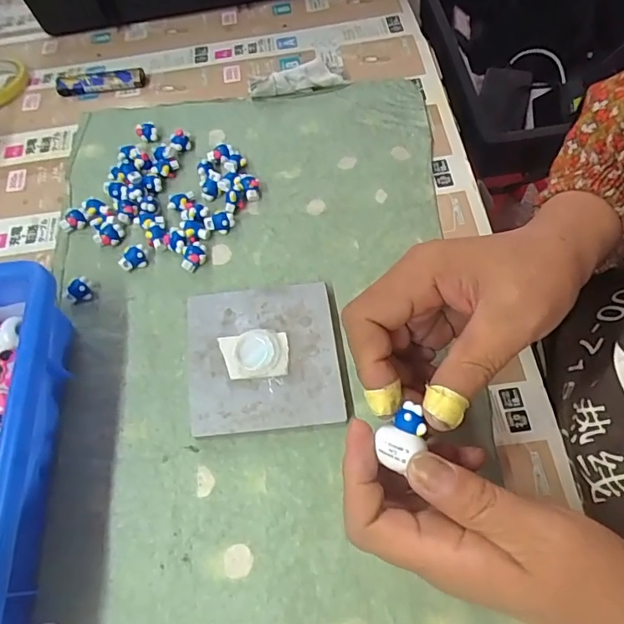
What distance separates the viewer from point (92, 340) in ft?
1.126

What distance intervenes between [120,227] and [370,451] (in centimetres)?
25.6

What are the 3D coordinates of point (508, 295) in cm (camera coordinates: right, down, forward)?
(9.1, -0.8, 22.7)

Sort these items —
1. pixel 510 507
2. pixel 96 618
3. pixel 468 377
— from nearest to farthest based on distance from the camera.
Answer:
pixel 510 507
pixel 468 377
pixel 96 618

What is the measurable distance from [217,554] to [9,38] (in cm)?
54.9

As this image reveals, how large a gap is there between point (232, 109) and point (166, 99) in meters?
0.064

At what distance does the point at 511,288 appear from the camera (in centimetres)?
22.7

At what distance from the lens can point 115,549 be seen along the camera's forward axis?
28.1cm

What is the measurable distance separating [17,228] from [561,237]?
0.389 metres

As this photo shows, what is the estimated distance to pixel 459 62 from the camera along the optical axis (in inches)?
30.04

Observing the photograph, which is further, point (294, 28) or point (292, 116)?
point (294, 28)

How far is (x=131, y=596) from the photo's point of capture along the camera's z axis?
270 millimetres

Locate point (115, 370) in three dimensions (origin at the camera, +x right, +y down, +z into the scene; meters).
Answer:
(-0.133, 0.040, 0.332)

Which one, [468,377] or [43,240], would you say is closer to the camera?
[468,377]

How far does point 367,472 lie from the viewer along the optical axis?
0.761ft

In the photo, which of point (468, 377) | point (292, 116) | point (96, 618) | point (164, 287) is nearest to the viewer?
point (468, 377)

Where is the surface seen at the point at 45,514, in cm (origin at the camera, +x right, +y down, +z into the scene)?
(-16.0, 12.2, 29.5)

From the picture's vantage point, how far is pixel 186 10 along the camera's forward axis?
0.499 metres

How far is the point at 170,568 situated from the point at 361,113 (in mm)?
362

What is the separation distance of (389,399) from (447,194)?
205 millimetres

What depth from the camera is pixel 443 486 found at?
0.217 m

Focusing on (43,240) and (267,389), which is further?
(43,240)

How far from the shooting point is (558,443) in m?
0.291
